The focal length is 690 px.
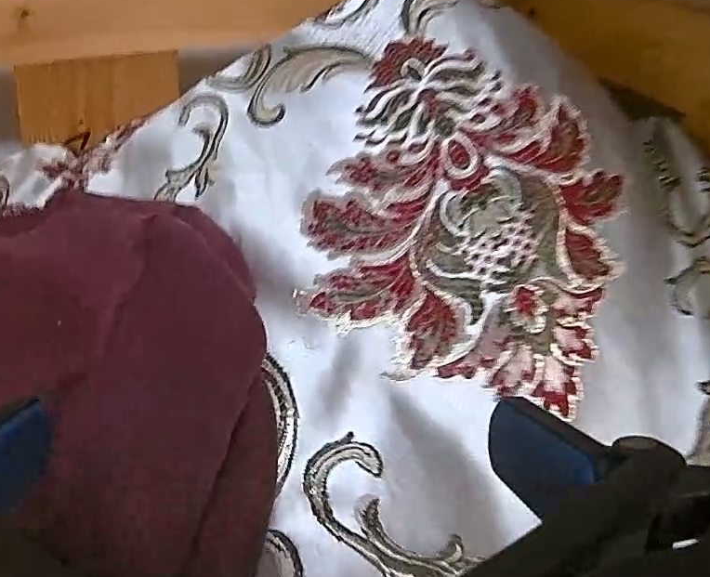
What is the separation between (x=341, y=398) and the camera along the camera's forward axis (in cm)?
25.3

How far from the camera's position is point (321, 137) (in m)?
0.325

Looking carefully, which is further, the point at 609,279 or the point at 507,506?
the point at 609,279

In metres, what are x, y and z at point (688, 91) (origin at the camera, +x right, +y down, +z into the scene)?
(0.177, -0.098, 0.319)

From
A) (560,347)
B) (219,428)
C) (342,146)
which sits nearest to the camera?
(219,428)

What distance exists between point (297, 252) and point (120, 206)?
88 millimetres

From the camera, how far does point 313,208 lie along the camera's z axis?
0.299m

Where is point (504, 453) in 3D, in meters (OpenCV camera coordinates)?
(0.027, 0.030, 0.119)

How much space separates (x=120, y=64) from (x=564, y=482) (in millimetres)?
430

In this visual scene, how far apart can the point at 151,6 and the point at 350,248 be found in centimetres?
25.7

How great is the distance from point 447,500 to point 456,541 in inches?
0.62

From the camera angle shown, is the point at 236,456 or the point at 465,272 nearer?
the point at 236,456

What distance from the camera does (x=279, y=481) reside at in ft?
0.750

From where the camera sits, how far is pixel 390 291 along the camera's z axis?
277 mm

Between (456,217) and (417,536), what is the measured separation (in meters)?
0.136

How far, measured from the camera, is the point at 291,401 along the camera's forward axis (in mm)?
247

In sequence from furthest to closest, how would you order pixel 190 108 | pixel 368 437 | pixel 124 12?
pixel 124 12 → pixel 190 108 → pixel 368 437

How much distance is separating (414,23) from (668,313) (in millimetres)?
195

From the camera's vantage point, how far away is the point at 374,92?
0.329 m

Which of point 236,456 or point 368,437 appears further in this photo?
point 368,437

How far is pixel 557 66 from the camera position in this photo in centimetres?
34.0

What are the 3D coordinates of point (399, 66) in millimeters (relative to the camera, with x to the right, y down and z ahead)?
(24, -110, 332)

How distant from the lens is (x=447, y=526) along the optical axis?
0.223 metres
